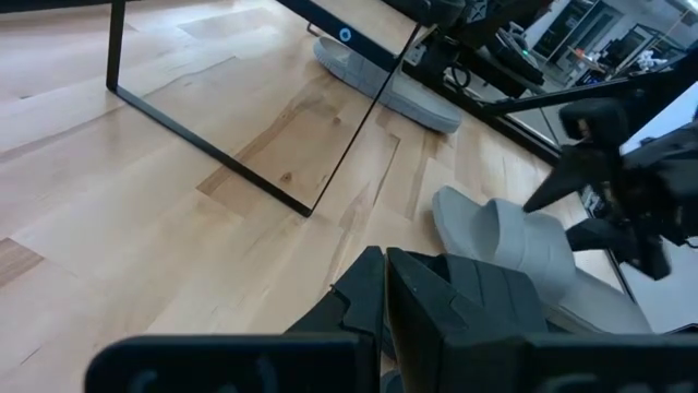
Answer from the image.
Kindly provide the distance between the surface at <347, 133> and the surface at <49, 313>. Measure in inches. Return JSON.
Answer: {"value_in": 13.2}
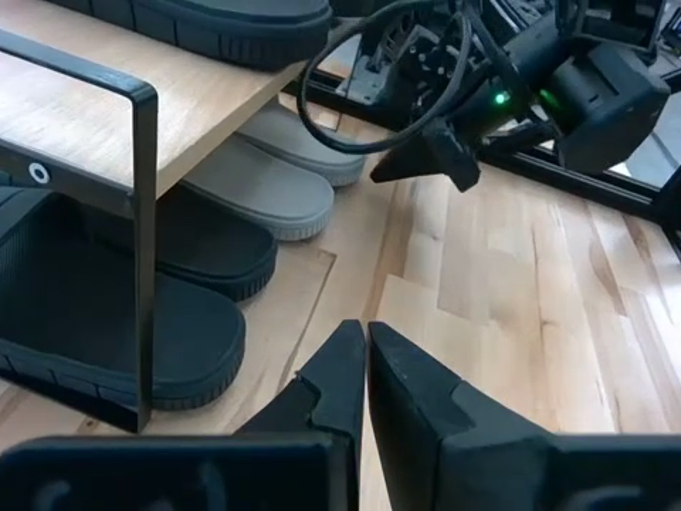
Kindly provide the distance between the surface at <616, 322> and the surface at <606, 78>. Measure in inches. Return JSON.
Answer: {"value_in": 10.5}
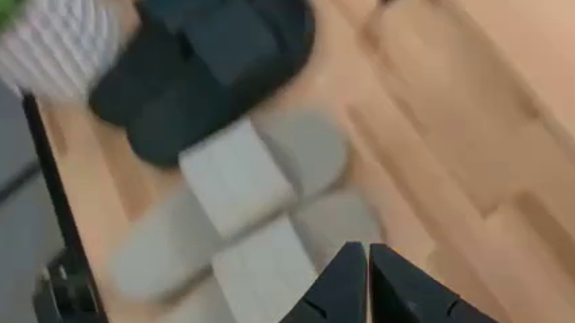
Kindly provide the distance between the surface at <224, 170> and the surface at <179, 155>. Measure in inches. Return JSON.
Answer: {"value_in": 4.1}
